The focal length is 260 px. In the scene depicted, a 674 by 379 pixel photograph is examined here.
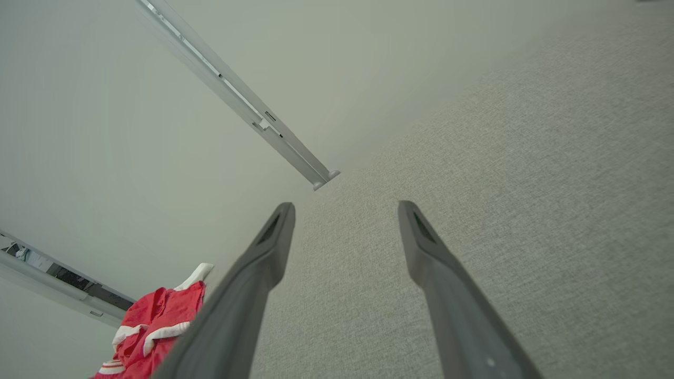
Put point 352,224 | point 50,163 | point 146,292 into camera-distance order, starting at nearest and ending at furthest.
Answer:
point 352,224 < point 50,163 < point 146,292

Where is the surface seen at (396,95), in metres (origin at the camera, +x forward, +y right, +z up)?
(0.715, 0.165, 0.256)

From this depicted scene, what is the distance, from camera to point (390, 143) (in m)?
0.43

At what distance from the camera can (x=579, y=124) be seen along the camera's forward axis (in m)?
0.21

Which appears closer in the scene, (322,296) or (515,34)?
(322,296)

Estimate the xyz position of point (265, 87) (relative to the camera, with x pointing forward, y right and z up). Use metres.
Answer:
(0.695, -0.188, 0.271)

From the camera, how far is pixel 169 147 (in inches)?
30.67

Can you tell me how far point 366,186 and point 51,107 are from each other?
0.94 metres

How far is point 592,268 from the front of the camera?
14.8 cm

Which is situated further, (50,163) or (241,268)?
(50,163)

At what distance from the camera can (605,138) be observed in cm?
19.3

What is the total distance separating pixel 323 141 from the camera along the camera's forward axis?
2.577 ft

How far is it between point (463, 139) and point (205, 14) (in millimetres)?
656

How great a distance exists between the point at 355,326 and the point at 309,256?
0.13m

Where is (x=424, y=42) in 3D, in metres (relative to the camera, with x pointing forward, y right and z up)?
(0.647, 0.221, 0.365)

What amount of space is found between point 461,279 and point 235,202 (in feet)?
2.98

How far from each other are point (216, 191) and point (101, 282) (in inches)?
30.40

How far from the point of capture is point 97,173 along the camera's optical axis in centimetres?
82.0

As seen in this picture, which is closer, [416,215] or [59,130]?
[416,215]

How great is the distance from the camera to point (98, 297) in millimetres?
1052

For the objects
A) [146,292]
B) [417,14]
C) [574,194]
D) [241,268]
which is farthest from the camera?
[146,292]

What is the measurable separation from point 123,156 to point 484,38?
3.539 ft

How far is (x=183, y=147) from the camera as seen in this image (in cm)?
78.0
